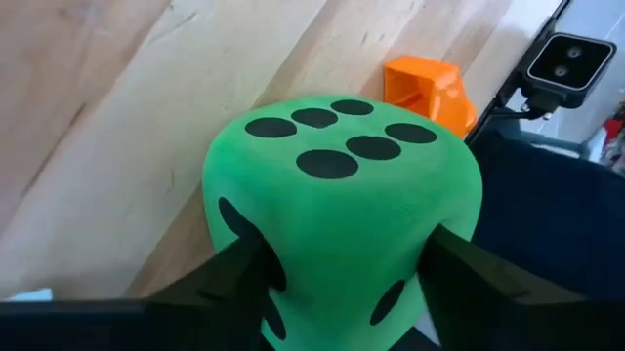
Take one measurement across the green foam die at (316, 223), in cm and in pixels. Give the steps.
True size ≈ 9.4 cm
Edges: (208, 223), (476, 223)
Apparent size = 476 - 208 = 268 px
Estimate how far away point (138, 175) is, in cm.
10.2
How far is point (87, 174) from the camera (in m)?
0.09
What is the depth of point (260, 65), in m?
0.11
